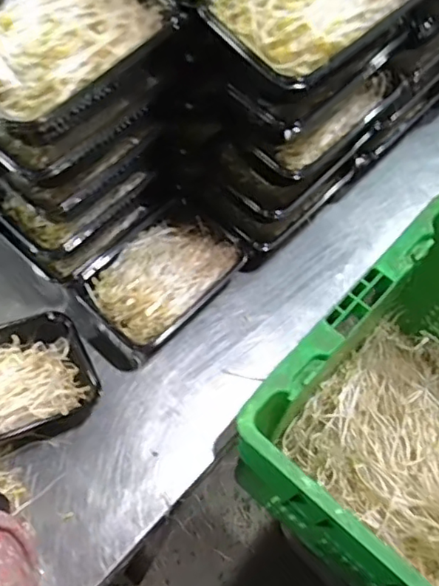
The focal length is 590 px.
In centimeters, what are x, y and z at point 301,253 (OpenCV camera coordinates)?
(10.4, -4.9, 76.9)

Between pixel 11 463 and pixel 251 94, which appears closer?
pixel 251 94

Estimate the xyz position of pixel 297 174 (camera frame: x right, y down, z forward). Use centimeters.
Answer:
(7.9, -12.0, 62.1)

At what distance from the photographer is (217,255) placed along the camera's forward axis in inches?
27.41

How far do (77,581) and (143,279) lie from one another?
32.9 centimetres

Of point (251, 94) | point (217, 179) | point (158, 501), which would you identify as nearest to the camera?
point (251, 94)

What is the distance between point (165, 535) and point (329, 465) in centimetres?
72.6

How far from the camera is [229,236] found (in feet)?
2.34

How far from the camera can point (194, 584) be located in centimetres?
129.5

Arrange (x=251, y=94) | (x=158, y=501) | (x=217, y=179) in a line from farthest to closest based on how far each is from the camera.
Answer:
(x=217, y=179)
(x=158, y=501)
(x=251, y=94)

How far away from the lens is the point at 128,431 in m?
0.66

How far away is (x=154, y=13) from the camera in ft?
1.70

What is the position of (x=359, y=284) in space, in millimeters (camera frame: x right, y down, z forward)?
(153, -8, 658)

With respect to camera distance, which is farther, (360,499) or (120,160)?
(360,499)

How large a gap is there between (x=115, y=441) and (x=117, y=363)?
0.09 metres

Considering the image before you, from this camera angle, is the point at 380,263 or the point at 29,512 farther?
the point at 380,263

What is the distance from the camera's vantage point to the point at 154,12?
517 mm

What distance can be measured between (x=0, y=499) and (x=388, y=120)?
59.6 centimetres

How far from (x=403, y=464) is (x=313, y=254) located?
291 mm

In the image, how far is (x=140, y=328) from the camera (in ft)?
2.17

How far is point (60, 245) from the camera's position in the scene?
2.106ft

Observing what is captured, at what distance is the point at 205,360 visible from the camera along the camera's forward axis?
69.7 cm

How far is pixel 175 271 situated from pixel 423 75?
365mm
